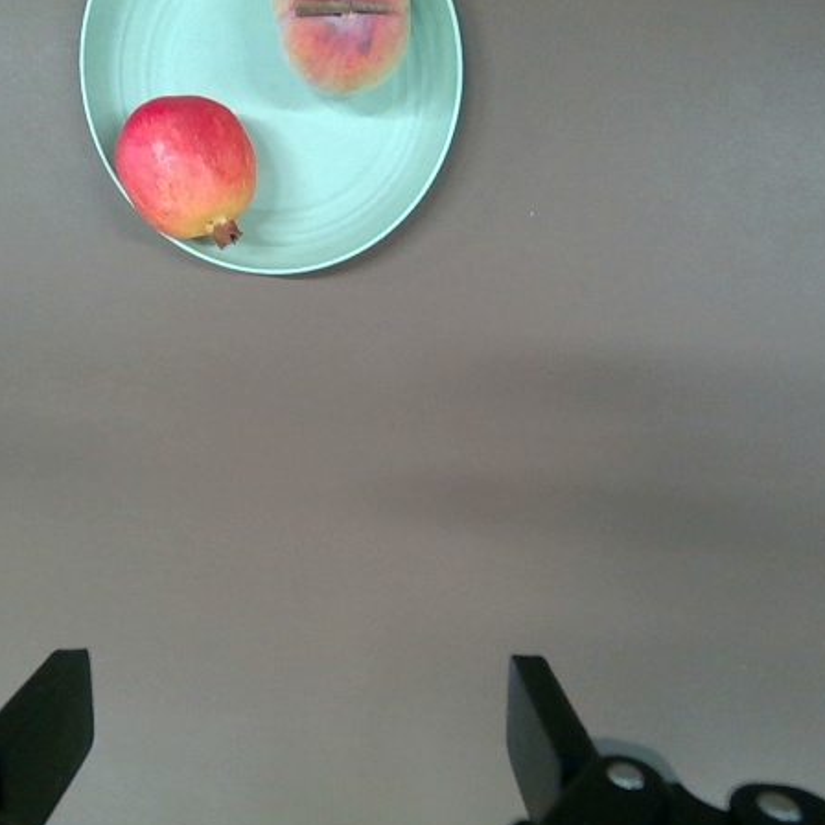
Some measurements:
<question>Which horizontal and vertical shift centers the end effector on the pomegranate seen at [186, 164]?</question>
<answer>7.7 cm left, 16.7 cm up</answer>
<question>How far into the scene is the plate seen at [350, 164], counting from the camera?</question>
<answer>45.0 cm</answer>
<question>How do I reposition the tool tip sideways and up or down so it's aimed at the peach seen at [341, 17]?</question>
<answer>0.7 cm right, 23.8 cm up</answer>
<question>Say whether I should move up or down, in my camera's view, to point at the plate seen at [350, 164].</question>
<answer>up</answer>
<question>Is the gripper going to be short of the pomegranate seen at [186, 164] even after moving 60 cm in the direction it points?</question>
<answer>nope</answer>
<question>Before grasping the plate seen at [350, 164], should you move the gripper right?</question>
<answer>yep</answer>
